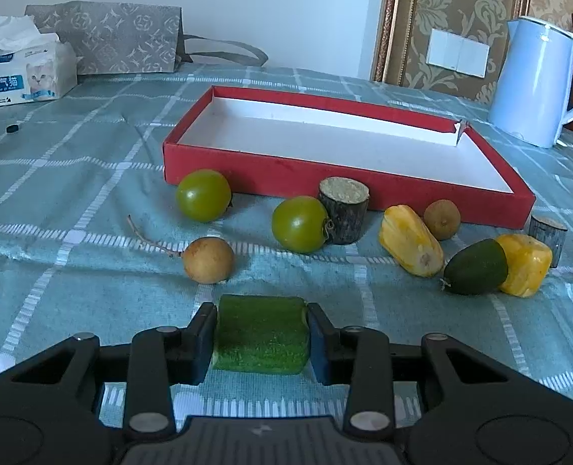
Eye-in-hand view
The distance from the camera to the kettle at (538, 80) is 53.4 centimetres.
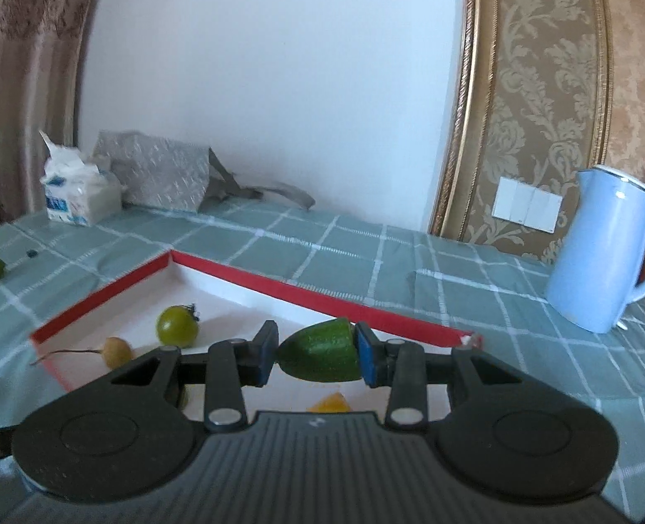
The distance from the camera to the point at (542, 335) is 31.2 centimetres.
